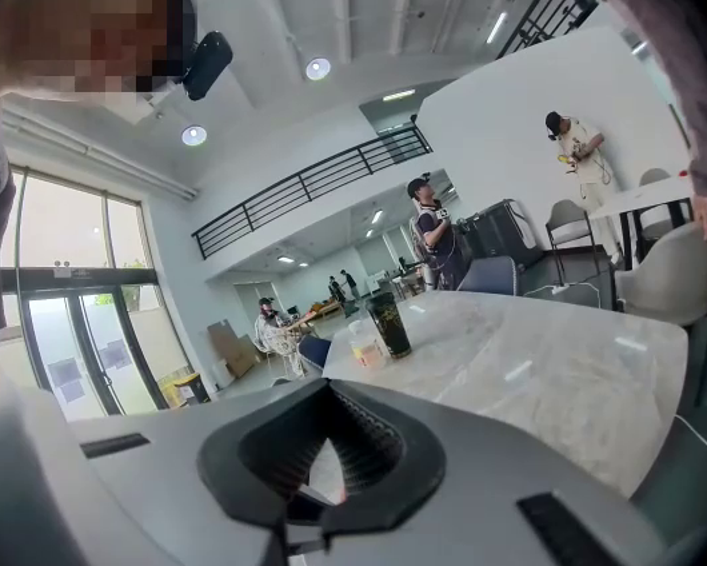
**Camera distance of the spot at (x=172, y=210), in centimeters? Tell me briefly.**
Approximately 357 centimeters.

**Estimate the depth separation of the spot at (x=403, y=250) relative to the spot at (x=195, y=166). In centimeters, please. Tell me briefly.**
289 centimeters.

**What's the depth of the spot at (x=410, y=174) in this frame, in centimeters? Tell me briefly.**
About 401 centimeters from the camera.

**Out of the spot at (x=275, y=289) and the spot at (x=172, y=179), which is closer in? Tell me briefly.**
The spot at (x=172, y=179), I think.

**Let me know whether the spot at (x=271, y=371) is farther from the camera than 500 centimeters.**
no

